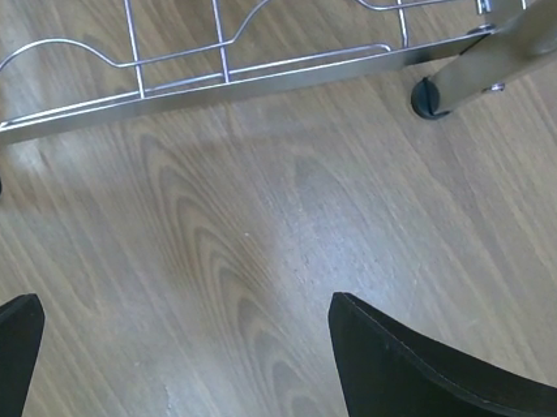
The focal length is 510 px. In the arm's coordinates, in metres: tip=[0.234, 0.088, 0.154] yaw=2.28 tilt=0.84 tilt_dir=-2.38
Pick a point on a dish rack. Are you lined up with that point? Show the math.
Dish rack: at (527, 41)
Where the gripper would land if lowered straight down: (208, 265)
Gap right in the image ≈ 0.118 m
Gap up in the image ≈ 0.086 m
Image right, in the arm's axes = (cos(yaw), sin(yaw)) = (cos(2.28), sin(2.28)) = (-0.651, 0.759)
Image up, in the arm's axes = (-sin(yaw), cos(yaw)) = (-0.759, -0.651)
Move = gap right × image right + gap up × image up = 0.118 × (-0.651, 0.759) + 0.086 × (-0.759, -0.651) = (-0.142, 0.034) m
Target = tip + move = (0.234, 0.088) + (-0.142, 0.034) = (0.092, 0.122) m
Length of the move = √((-0.142)² + 0.034²) = 0.146 m
Lined up (within 0.02 m)? 0.146 ≥ 0.02, so no
